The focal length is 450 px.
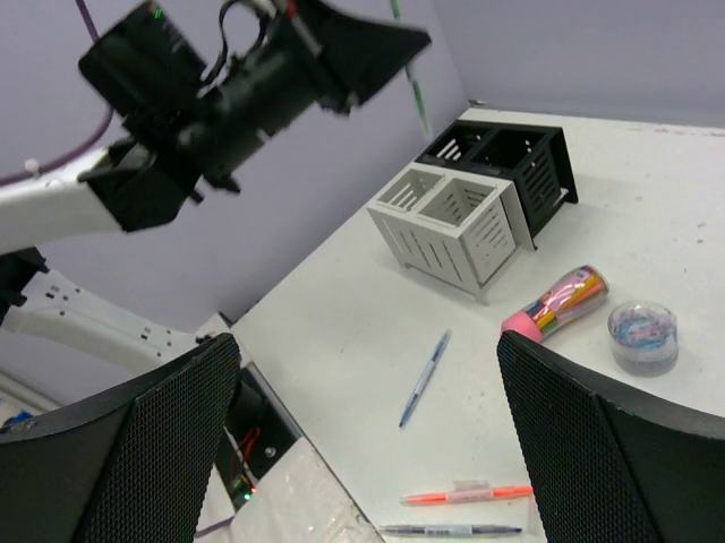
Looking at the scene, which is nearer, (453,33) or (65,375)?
(65,375)

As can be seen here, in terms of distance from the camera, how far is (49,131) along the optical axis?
0.633 m

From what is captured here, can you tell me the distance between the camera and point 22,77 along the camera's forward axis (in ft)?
1.963

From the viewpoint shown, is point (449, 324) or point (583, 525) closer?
point (583, 525)

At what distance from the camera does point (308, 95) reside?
0.336 m

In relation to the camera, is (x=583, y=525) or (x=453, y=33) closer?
(x=583, y=525)

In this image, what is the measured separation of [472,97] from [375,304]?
0.606m

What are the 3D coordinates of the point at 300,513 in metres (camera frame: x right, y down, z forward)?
(-0.082, 0.272, 0.511)

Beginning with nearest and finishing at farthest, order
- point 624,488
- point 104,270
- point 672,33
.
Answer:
point 624,488 < point 672,33 < point 104,270

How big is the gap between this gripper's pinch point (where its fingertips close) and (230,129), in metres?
0.238

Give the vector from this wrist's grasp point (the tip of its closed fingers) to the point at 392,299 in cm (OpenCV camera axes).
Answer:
(3.4, 1.4, 54.1)

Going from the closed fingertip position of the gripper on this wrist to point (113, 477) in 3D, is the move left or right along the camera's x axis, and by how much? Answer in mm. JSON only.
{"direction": "left", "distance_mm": 44}

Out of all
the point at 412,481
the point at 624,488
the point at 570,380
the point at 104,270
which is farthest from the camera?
the point at 104,270

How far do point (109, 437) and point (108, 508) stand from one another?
1.2 cm

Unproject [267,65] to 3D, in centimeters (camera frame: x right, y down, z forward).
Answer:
(-7.4, -15.3, 31.6)

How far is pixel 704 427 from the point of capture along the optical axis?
0.220 feet

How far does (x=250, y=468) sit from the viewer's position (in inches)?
23.16

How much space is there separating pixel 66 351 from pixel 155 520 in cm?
81.0

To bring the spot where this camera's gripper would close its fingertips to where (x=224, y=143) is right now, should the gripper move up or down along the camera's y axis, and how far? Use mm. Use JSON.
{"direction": "up", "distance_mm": 118}

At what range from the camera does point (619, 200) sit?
613mm

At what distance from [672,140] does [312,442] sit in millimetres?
665

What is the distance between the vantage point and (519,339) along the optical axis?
131mm

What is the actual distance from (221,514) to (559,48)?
89.4cm

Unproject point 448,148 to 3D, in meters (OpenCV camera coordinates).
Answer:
(0.120, -0.204, 0.700)

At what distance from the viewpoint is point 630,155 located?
66.2 centimetres

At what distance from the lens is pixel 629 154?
2.181 feet

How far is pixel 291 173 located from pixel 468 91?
46.8 cm
